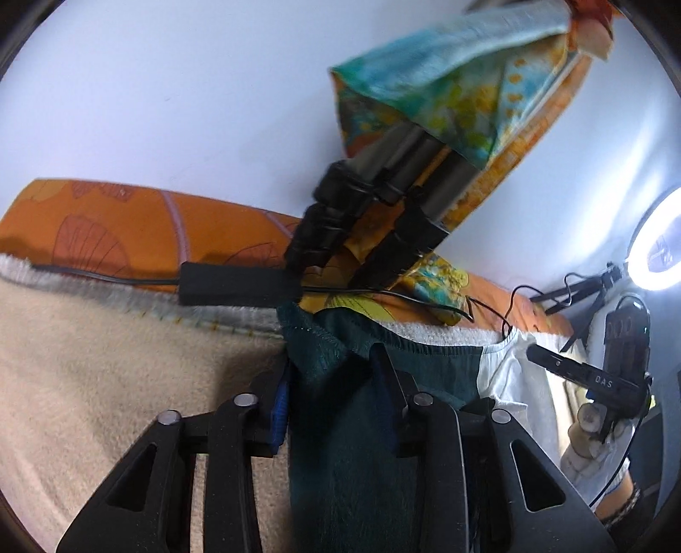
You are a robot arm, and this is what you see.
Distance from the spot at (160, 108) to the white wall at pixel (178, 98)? 0.014 metres
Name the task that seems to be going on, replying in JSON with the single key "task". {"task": "handling cloth with a gripper"}
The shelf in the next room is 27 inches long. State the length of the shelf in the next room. The shelf in the next room is 27 inches long.
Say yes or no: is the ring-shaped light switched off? No, the ring-shaped light is on.
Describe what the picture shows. A black two-jaw gripper is at a dark green cloth on a beige, towel-like surface, with orange patterned fabric, black cables, a lit ring light and a gloved hand by a black device beyond it.
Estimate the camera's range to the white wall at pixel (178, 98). 0.101 metres
